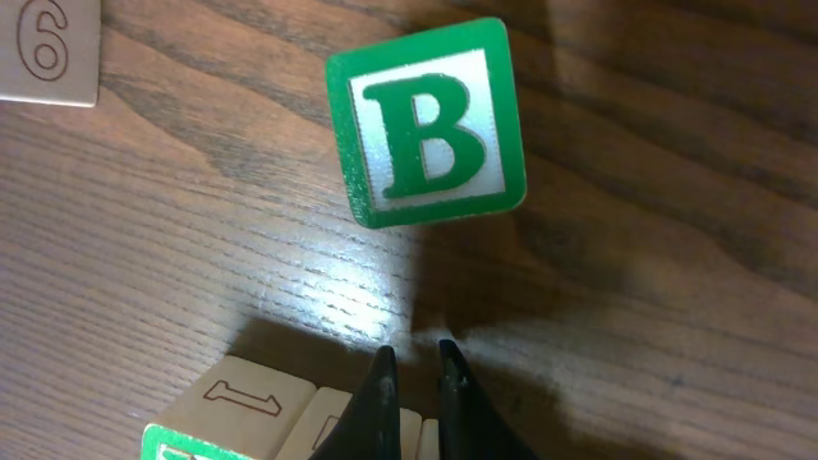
Q1. Grasp planning: width of the cube at pixel 422,87? Reply in plain English.
A1. A gripper closing on the cube at pixel 422,87 needs an opening of about 3.0 centimeters.

Q2. How far is the cube at pixel 422,87 from where the picture was taken? Reply in plain English.
A2. The cube at pixel 422,87 appears at a camera distance of 6.7 centimeters.

